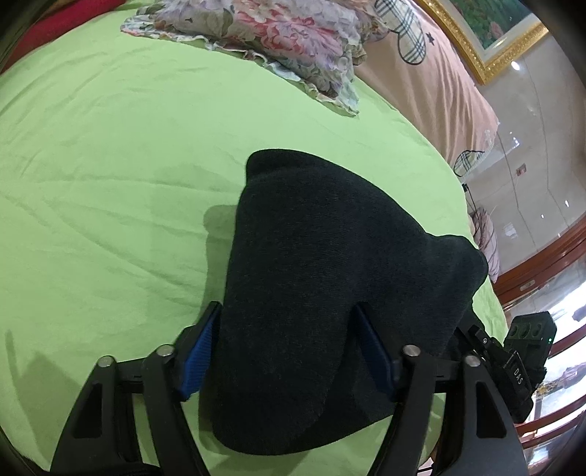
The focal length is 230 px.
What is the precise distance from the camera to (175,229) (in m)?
0.123

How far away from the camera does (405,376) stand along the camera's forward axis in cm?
6.2

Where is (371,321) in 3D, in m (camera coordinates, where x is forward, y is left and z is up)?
(0.093, -0.037, -0.034)

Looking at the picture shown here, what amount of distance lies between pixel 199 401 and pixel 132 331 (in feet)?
0.163

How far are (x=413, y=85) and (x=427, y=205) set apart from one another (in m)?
0.354

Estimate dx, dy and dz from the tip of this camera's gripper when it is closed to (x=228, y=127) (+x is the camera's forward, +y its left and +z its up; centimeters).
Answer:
(5.1, 5.4, 14.3)

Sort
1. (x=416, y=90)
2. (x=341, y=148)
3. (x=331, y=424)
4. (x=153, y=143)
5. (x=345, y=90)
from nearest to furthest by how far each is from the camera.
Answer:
(x=331, y=424)
(x=153, y=143)
(x=341, y=148)
(x=345, y=90)
(x=416, y=90)

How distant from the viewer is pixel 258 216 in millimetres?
107

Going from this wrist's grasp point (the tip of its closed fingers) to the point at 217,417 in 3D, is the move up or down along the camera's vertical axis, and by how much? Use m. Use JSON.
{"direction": "down", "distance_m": 0.048}

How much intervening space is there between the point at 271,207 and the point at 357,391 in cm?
10.4

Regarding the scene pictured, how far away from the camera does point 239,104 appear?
0.670ft

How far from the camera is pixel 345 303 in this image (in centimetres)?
10.3

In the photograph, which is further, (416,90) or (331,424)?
(416,90)

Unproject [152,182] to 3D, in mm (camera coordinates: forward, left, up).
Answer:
(123, 88, 41)

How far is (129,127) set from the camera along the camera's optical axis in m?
0.124

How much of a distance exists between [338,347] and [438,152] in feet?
2.451

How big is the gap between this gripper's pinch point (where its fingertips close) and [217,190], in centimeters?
9.0

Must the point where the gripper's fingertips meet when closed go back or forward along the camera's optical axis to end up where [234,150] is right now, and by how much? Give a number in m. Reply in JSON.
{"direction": "forward", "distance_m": 0.043}

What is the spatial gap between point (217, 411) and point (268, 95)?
320 millimetres

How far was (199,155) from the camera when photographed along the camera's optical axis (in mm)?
152

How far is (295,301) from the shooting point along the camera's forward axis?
0.095 metres

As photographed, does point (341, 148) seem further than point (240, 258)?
Yes

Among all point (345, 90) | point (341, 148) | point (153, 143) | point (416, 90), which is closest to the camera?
point (153, 143)

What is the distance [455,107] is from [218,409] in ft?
2.797

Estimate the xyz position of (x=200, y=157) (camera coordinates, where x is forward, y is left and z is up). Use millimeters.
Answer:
(152, 66, 67)

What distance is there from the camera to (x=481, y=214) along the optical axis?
1132 mm
